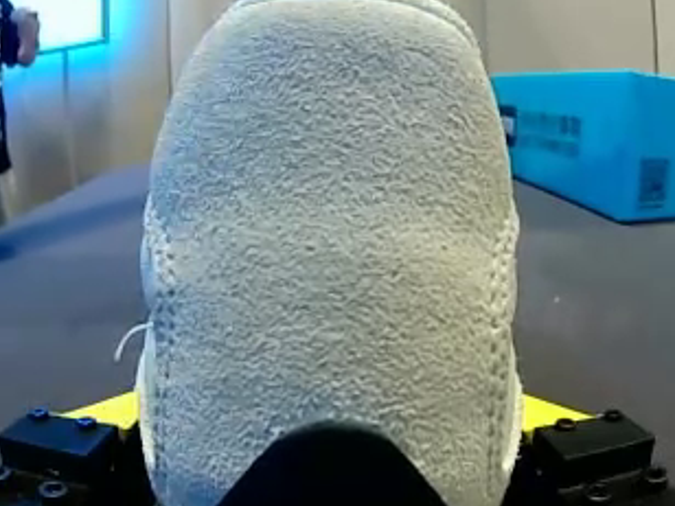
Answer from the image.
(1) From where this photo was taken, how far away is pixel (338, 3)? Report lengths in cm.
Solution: ~6.6cm
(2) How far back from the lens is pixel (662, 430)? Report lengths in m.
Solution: ~0.131m
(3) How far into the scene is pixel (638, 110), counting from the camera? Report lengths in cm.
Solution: ~33.6cm
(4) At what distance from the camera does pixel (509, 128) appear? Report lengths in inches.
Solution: ~23.1in
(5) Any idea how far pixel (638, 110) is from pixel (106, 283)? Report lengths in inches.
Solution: ~17.9in
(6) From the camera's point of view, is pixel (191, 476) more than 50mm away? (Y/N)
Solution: Y
